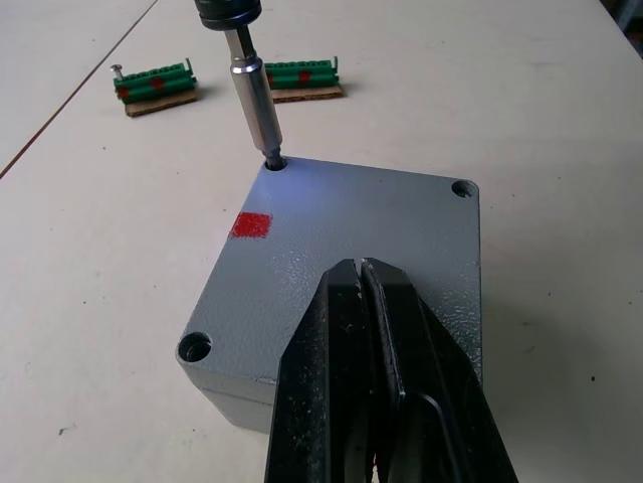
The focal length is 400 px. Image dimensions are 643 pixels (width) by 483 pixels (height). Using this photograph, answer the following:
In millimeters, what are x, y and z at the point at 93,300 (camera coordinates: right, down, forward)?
(-94, 25, 161)

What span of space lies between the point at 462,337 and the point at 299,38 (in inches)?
10.39

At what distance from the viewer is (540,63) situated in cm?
26.1

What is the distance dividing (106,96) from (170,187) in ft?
0.341

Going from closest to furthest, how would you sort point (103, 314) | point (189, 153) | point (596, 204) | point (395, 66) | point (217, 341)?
point (217, 341), point (103, 314), point (596, 204), point (189, 153), point (395, 66)

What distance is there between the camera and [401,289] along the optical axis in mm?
82

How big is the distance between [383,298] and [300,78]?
0.192 metres

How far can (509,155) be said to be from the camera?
0.207 meters

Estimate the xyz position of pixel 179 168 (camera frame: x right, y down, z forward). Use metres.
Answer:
(-0.075, -0.038, 0.207)

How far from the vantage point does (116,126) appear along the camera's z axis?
0.761ft

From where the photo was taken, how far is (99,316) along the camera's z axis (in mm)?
156

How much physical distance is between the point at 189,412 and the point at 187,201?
10.0 centimetres

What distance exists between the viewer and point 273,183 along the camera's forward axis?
127 millimetres

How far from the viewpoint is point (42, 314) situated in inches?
6.20

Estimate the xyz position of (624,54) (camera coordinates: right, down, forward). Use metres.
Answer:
(0.207, -0.126, 0.265)

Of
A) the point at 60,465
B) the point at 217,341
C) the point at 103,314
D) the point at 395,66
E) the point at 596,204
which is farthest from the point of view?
the point at 395,66

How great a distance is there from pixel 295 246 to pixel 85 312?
0.103 meters

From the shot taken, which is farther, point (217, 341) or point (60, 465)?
point (60, 465)

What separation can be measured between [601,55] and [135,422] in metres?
0.343

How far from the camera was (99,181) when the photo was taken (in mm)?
203

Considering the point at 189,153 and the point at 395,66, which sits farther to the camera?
the point at 395,66

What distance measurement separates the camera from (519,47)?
27.4 centimetres

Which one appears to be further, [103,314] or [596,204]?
[596,204]
